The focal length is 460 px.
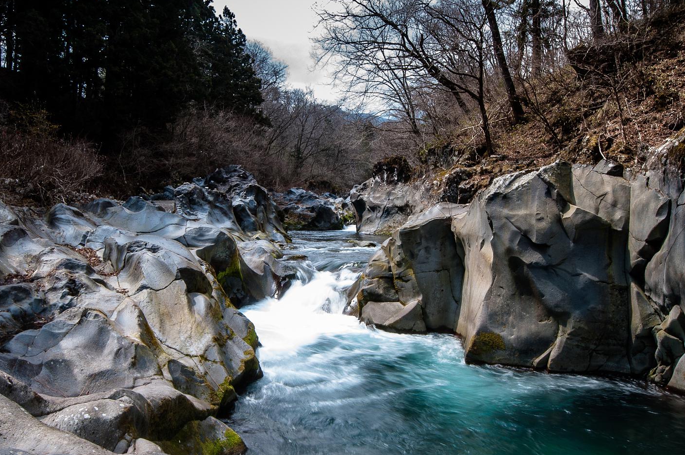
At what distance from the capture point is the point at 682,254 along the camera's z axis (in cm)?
523

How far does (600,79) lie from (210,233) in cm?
769

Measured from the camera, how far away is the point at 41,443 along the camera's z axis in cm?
242

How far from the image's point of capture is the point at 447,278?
7756mm

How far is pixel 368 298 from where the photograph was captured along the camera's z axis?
328 inches

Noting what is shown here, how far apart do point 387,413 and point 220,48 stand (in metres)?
31.5

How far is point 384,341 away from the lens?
757 centimetres

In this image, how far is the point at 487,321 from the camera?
6.51 m

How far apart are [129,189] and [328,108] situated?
2404 centimetres

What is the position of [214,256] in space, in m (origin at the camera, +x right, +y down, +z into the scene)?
(-2.48, 0.55, 8.72)

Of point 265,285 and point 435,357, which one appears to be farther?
point 265,285

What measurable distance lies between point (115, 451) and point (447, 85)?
1084 centimetres

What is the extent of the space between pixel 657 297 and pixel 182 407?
17.4ft

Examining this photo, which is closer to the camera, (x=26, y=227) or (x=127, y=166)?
(x=26, y=227)

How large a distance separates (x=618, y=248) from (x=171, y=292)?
5.65 meters

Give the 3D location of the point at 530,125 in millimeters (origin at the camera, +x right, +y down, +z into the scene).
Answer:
(4001, -2207, 10375)

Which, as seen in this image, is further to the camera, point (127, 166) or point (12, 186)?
point (127, 166)

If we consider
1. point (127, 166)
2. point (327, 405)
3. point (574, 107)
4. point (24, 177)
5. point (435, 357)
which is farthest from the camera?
point (127, 166)

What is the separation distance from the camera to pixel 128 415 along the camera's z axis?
122 inches

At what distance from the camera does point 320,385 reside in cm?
610

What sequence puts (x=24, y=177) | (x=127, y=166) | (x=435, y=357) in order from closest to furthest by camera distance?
(x=435, y=357), (x=24, y=177), (x=127, y=166)

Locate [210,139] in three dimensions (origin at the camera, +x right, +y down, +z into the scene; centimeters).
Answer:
(-648, -432, 2206)

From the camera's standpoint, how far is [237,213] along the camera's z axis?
16373 millimetres
